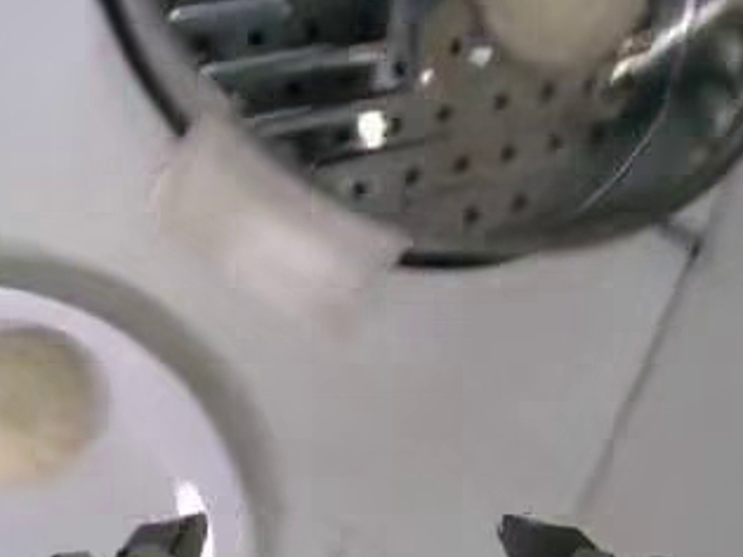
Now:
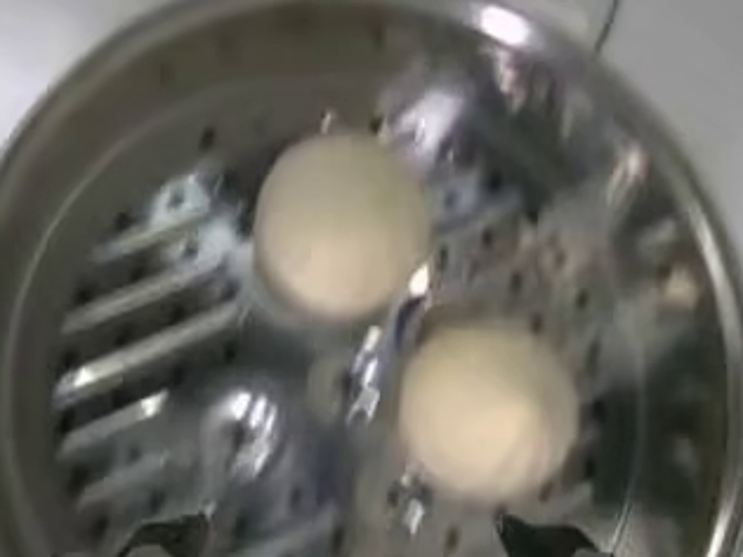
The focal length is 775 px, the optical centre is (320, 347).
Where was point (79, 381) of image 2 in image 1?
out of view
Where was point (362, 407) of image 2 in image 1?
out of view
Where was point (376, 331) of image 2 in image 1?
out of view
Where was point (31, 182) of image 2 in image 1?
out of view
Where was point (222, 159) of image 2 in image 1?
out of view
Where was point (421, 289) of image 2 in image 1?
out of view
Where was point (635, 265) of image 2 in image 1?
out of view
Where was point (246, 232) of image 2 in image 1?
out of view
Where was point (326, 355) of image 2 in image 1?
out of view
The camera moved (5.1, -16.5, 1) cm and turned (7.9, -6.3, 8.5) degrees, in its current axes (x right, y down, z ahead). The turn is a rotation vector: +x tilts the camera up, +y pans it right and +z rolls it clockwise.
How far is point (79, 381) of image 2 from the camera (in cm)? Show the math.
Match in image 1: out of view, so can't triangulate
Depth by eye ~ 32.5 cm
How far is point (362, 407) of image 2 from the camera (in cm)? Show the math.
Match in image 1: out of view, so can't triangulate
Depth by eye ~ 34.3 cm
